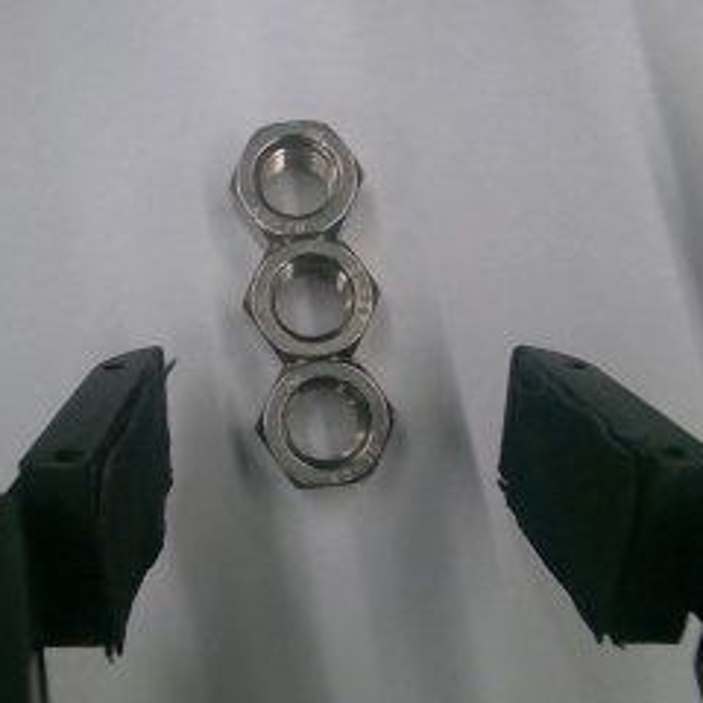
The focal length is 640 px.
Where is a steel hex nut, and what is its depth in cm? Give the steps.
Position in the image: (314, 256)
Opposite edges: (282, 358), (339, 243)
Span in pixels = √((339 − 282)² + (358 − 243)²) = 128 px
Real span ≈ 2.2 cm
Distance = focal length × real span ÷ span in pixels = 640 × 2.2 ÷ 128 = 11.0 cm
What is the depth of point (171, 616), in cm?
11.3
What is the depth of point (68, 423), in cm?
7.6
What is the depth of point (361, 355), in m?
0.118
